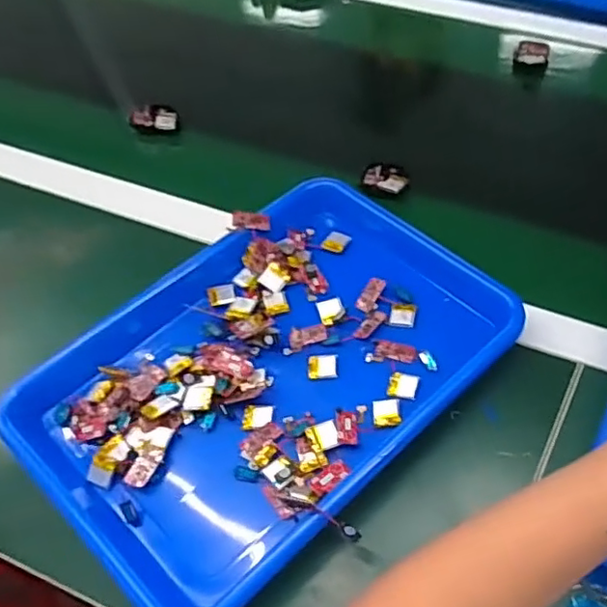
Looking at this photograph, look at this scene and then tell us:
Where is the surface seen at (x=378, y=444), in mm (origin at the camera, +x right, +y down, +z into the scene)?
(54, 99, 398)

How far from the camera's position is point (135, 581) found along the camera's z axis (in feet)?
1.184

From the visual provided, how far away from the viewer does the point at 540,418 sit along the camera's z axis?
389 mm

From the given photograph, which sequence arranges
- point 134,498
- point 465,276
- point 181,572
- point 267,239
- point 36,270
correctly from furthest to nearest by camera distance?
1. point 36,270
2. point 267,239
3. point 465,276
4. point 134,498
5. point 181,572

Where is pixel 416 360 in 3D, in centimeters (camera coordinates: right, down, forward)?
(8.8, 4.5, 43.5)

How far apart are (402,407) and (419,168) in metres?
1.024

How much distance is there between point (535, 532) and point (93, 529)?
28.0cm

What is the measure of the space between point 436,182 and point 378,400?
1.009 metres

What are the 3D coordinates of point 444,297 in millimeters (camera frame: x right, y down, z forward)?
(116, -2, 465)

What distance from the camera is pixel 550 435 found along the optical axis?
37.7cm

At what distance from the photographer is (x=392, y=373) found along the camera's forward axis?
0.430 metres

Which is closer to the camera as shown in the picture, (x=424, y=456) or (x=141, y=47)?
(x=424, y=456)

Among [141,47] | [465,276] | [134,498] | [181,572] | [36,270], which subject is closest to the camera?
[181,572]

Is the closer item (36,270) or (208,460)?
(208,460)

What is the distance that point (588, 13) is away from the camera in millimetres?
718

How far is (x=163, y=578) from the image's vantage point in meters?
0.368

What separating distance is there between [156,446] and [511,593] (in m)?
0.274

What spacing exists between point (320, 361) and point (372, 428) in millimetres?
71

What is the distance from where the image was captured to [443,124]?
1.277m

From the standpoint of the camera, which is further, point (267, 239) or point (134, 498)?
point (267, 239)

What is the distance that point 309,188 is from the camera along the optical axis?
0.540 metres

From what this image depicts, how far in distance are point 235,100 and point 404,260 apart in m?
0.766

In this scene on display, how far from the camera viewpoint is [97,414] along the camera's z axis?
1.509 feet
